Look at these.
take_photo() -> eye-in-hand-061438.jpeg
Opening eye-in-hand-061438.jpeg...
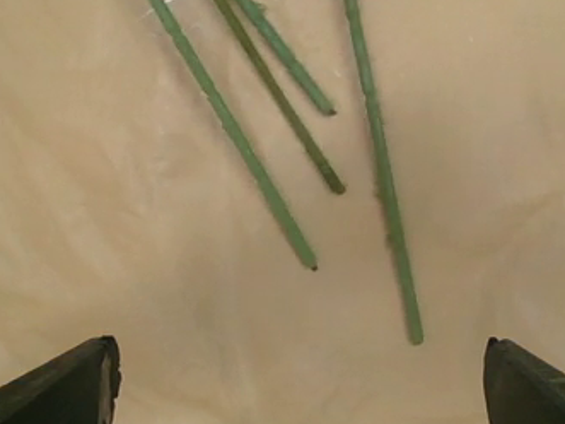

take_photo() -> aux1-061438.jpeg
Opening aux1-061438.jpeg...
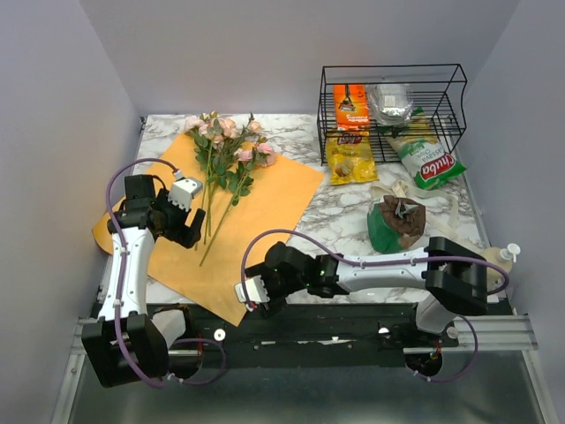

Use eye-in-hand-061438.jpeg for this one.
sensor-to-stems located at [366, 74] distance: 0.25 metres
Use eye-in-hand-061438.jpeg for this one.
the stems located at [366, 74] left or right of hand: Right
